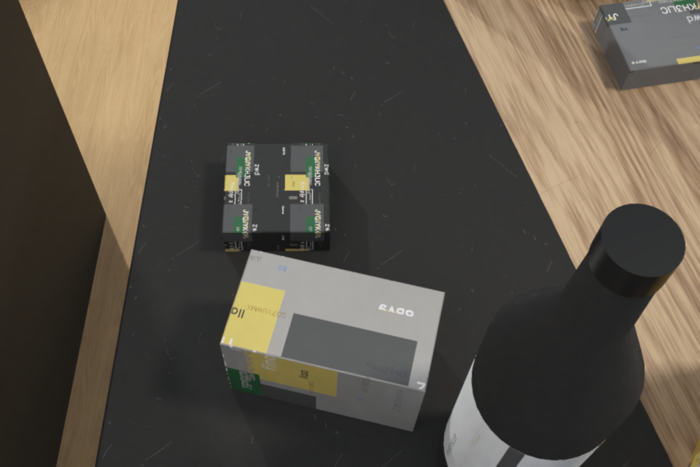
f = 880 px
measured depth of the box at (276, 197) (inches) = 25.0
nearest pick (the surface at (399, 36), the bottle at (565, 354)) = bottle at (565, 354)
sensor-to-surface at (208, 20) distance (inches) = 29.7
